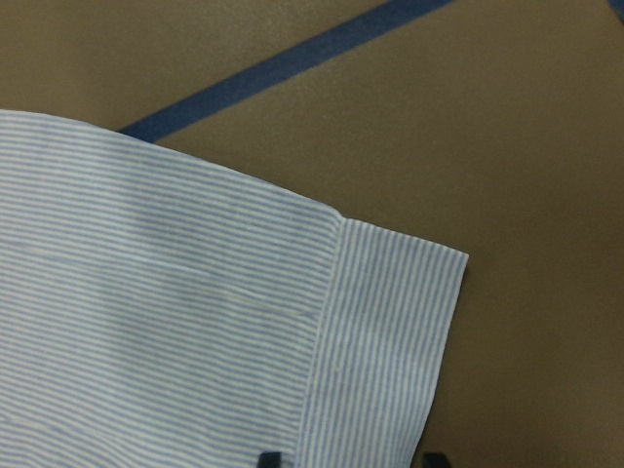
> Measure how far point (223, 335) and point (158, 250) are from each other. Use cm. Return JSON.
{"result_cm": 4.1}
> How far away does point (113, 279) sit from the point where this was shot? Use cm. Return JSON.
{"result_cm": 17.4}
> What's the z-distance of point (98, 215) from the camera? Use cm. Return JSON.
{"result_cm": 17.5}
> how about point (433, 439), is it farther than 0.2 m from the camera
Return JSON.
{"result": false}
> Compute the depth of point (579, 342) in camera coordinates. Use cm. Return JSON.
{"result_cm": 15.6}
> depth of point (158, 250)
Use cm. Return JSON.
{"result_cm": 17.3}
